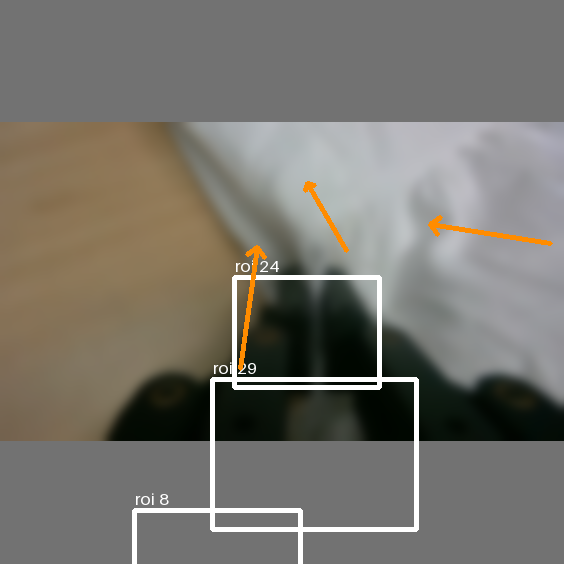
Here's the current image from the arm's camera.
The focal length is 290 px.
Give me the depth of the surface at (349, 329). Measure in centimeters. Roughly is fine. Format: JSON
{"estimate_cm": 8}

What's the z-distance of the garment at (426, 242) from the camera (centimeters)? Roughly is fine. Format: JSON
{"estimate_cm": 13}

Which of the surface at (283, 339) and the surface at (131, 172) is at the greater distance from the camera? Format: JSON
{"estimate": "surface at (131, 172)"}

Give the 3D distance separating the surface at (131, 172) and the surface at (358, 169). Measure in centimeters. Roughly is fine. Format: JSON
{"estimate_cm": 11}

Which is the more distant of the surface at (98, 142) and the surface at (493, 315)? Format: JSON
{"estimate": "surface at (98, 142)"}

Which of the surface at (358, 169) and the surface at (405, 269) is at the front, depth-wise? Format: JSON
{"estimate": "surface at (405, 269)"}

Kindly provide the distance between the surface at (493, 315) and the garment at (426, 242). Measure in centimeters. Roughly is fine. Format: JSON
{"estimate_cm": 4}

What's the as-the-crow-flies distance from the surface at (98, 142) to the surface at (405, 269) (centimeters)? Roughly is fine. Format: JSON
{"estimate_cm": 16}

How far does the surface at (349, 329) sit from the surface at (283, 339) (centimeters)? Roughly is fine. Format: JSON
{"estimate_cm": 2}

